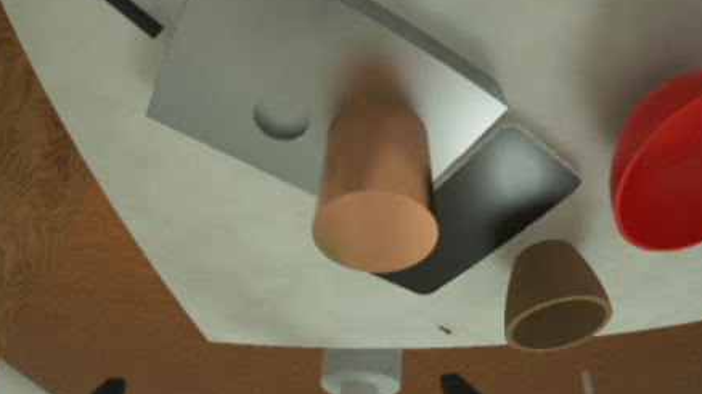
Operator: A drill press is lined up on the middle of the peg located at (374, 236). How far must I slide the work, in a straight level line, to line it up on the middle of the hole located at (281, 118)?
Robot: ~1.9 in
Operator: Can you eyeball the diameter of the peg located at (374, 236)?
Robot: ~2.0 in
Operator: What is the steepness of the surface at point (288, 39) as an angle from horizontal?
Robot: ~0°
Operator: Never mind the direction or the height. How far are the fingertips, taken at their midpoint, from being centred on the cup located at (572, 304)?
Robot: ~8.1 in
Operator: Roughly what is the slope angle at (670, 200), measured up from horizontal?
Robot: ~55°
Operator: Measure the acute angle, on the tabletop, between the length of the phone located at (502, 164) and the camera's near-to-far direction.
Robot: ~30°
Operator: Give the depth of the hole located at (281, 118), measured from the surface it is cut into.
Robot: ~0.2 in
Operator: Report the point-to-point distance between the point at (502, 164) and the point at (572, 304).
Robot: ~5.7 in
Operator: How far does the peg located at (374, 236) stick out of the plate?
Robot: ~2.4 in
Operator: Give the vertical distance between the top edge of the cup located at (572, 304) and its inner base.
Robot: ~2.2 in
